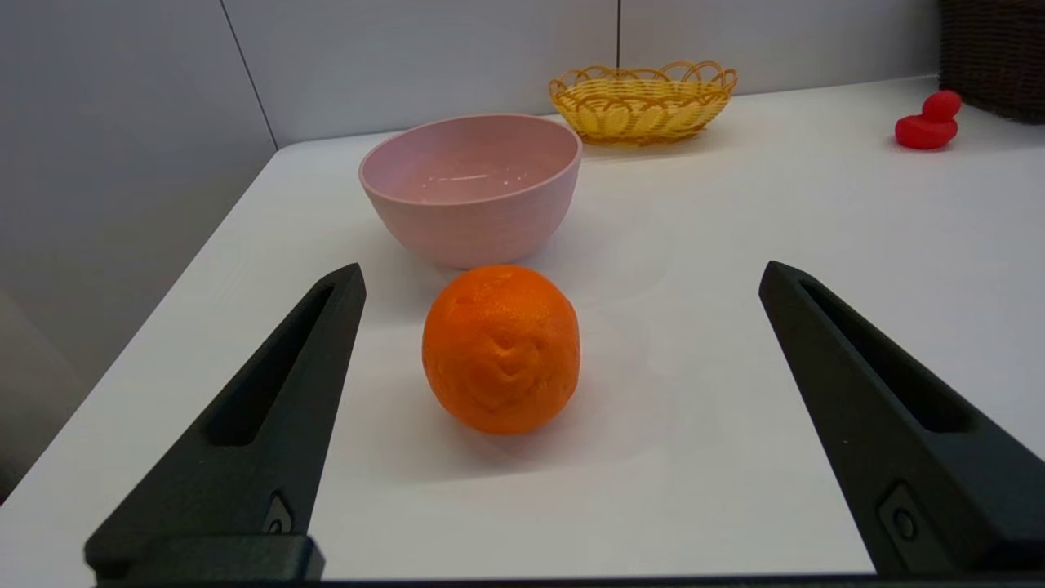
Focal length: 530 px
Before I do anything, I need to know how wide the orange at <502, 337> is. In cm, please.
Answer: 7.0 cm
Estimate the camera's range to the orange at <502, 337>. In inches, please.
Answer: 8.6 in
